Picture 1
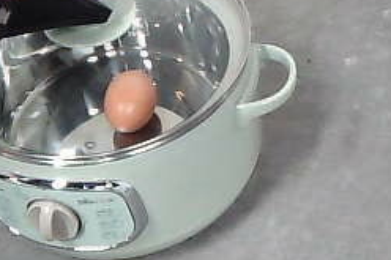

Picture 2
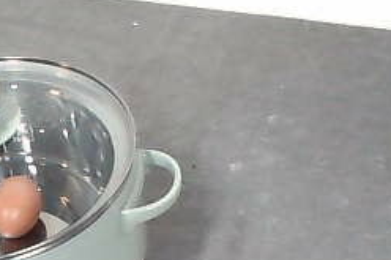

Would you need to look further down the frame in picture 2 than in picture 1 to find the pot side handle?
yes
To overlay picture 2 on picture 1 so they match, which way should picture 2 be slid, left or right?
right
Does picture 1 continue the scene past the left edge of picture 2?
yes
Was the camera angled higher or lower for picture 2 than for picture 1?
higher
